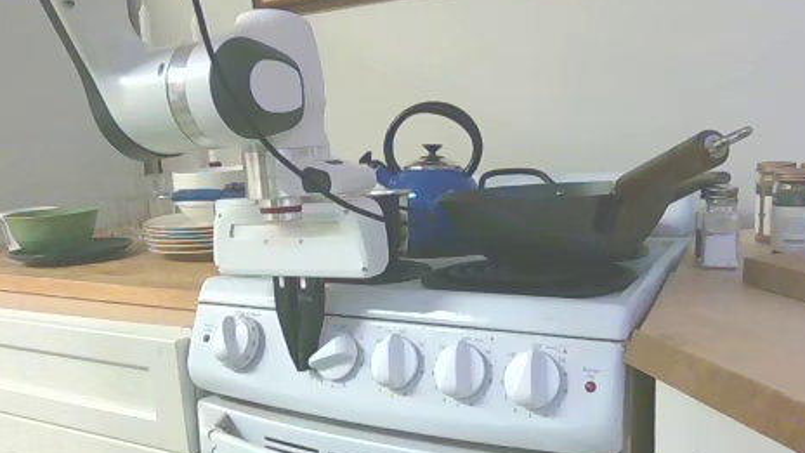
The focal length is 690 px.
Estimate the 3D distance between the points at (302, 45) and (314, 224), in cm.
16.8
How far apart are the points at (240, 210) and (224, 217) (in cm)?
2.4
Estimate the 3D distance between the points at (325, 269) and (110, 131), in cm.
22.6
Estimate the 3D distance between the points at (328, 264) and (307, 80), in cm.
17.4
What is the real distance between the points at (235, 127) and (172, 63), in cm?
7.4
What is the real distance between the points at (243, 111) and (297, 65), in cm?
7.9
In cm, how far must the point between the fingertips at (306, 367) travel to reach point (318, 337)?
3.4
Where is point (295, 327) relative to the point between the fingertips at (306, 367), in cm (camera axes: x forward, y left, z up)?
-1.1, 0.9, 4.2
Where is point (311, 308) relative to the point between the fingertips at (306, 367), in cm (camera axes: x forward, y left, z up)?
-2.2, -0.9, 6.3
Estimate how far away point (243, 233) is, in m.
0.701
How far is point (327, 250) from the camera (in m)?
0.646
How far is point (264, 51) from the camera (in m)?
0.568
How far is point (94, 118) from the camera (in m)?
0.599
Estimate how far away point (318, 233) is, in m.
0.653
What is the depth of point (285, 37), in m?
0.626
